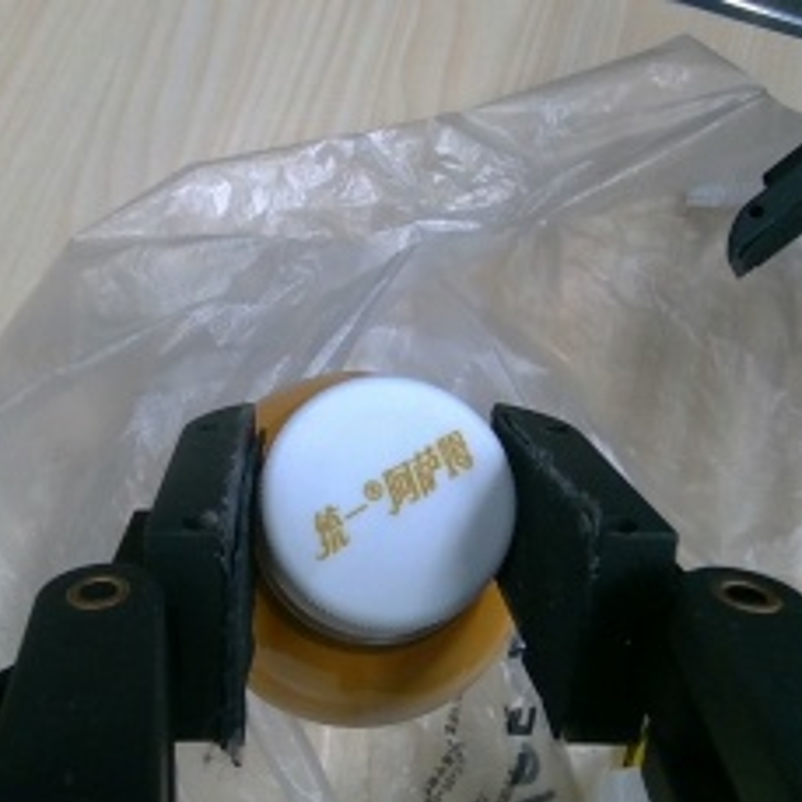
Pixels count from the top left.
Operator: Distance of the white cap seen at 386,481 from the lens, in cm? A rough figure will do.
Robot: Its depth is about 9 cm.
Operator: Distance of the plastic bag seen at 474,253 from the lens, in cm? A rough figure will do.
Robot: Its depth is about 27 cm.
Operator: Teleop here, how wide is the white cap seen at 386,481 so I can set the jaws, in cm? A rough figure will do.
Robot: That'd be about 3 cm.
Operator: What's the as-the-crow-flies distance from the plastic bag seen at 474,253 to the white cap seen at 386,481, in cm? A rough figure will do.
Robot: Around 20 cm.
